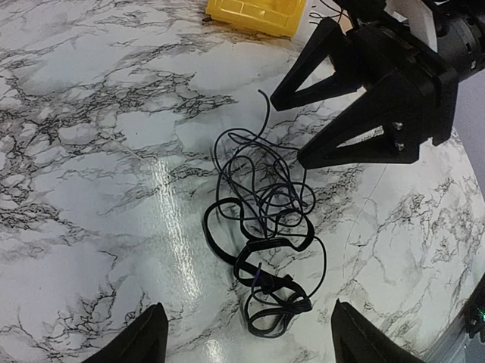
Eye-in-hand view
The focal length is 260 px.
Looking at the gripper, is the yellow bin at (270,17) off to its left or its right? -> Pretty sure it's right.
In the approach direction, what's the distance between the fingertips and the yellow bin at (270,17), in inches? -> Roughly 11.2 inches.
